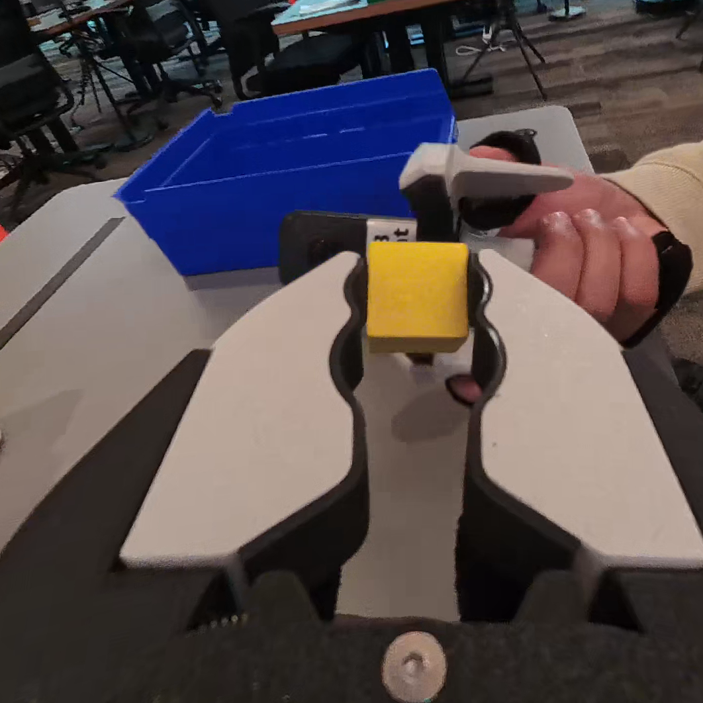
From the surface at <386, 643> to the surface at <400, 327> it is 8.2 cm.
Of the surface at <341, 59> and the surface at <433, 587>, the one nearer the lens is the surface at <433, 587>.
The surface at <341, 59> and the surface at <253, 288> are 202.3 cm apart.
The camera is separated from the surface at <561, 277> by 21.6 cm.
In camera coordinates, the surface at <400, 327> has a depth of 12.8 cm.
